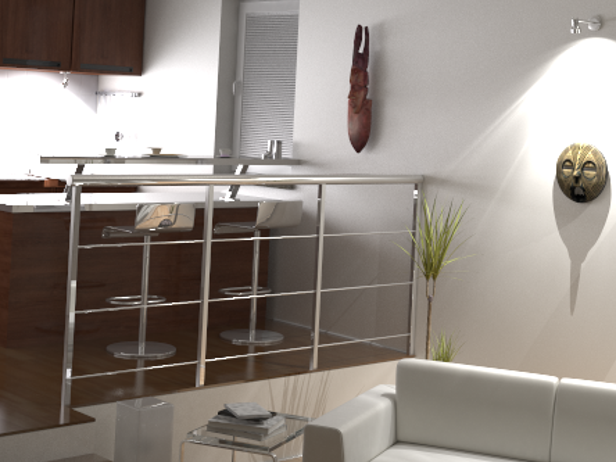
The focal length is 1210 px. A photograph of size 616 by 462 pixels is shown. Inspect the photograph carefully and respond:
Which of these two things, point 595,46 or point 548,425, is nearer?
point 548,425

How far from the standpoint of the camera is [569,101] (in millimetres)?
6279

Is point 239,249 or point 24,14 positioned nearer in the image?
point 239,249

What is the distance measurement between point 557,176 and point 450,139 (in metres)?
0.80

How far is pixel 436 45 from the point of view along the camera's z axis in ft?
22.8

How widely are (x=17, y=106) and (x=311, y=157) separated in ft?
8.87

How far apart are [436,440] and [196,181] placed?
1.70m

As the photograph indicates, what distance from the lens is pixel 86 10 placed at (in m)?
8.83

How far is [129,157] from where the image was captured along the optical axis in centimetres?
703

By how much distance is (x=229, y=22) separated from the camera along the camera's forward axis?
854cm

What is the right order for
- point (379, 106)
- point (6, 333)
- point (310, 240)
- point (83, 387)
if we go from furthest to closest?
point (310, 240)
point (379, 106)
point (6, 333)
point (83, 387)

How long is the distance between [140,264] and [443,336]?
198 cm

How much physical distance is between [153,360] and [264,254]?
1501mm

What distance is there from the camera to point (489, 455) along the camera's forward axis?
5351 mm

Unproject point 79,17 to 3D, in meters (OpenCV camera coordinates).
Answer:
(-1.67, -1.56, 8.80)

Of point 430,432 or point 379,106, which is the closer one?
point 430,432

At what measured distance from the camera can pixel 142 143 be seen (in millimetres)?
9243

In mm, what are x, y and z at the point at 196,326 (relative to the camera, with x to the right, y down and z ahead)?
(-693, 585, 7705)

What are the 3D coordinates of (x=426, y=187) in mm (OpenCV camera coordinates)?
(690, -253, 7064)

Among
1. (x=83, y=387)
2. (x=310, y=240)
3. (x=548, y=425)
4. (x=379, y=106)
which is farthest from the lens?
(x=310, y=240)

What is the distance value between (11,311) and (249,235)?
5.54 feet

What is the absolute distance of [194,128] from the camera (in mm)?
8743

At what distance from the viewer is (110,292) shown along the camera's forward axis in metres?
7.25
